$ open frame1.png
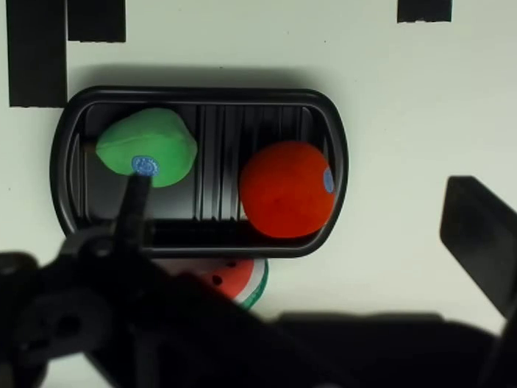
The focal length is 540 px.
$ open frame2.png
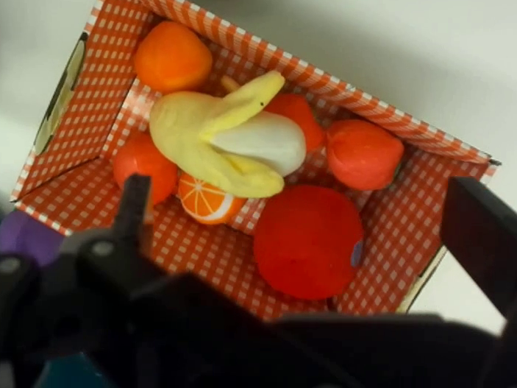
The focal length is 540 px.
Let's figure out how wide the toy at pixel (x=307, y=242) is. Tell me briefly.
Somewhere near 79 mm.

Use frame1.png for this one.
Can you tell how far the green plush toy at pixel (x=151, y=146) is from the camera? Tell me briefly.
It's roughly 425 mm from the lens.

